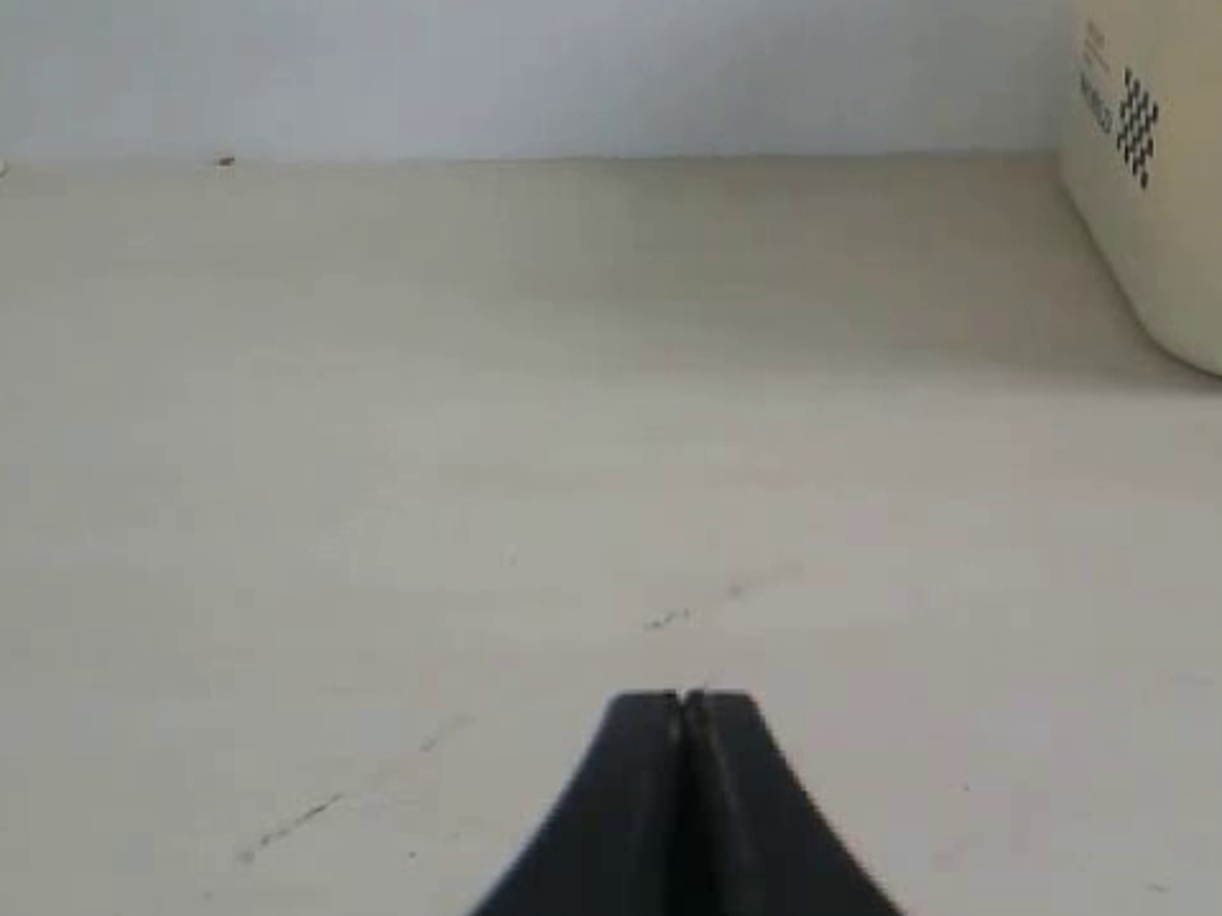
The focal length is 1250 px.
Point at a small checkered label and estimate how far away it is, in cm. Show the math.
Pixel: (1139, 110)
Opposite edges: (1130, 172), (1143, 84)
Apparent size = sqrt((1143 - 1130)**2 + (172 - 84)**2) = 89 px
Physical size ~ 3.4 cm
Depth = focal length * physical size / apparent size = 1250 * 3.4 / 89 = 47.8 cm
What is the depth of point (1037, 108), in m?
0.642
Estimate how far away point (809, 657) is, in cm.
36.6
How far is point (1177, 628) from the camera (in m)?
0.373
